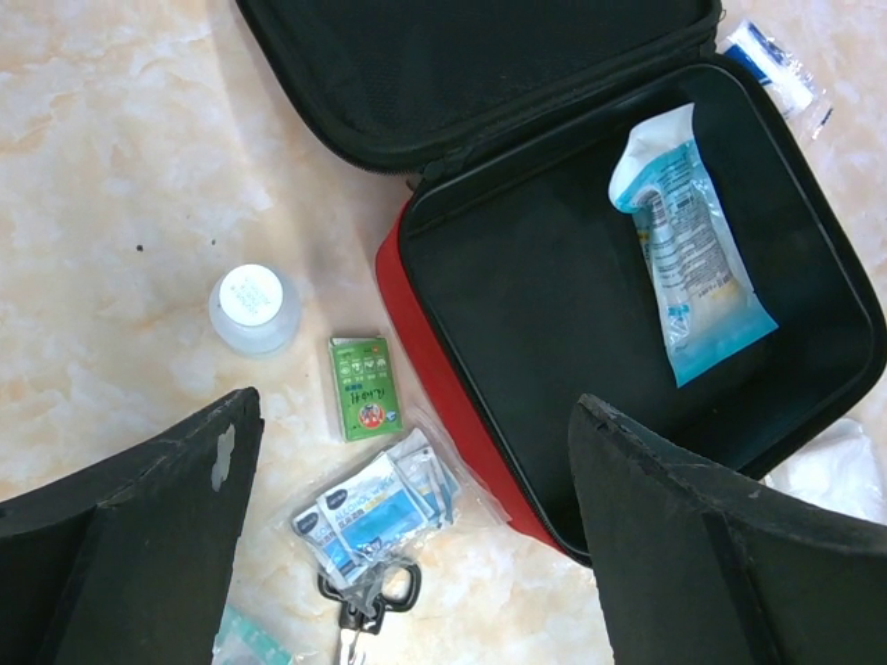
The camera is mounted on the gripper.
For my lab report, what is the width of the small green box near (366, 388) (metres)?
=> 0.035 m or so.
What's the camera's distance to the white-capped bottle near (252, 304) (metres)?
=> Approximately 0.273 m.
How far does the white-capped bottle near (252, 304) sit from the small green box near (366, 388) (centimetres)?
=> approx 10.8 cm
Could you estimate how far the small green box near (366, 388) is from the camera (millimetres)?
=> Somewhere near 359 mm.
